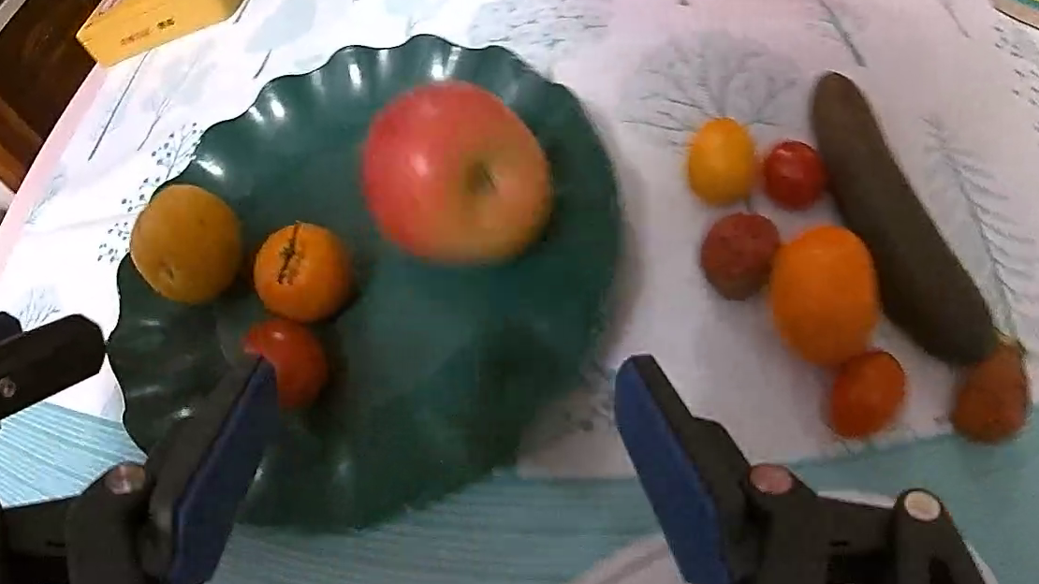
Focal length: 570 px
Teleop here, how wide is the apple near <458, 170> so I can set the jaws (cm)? 7.0 cm wide.
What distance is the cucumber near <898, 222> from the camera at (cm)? About 15.6 cm.
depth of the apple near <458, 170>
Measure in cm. It's roughly 19.5 cm from the lens.
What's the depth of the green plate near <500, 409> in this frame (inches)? It's 7.0 in away.
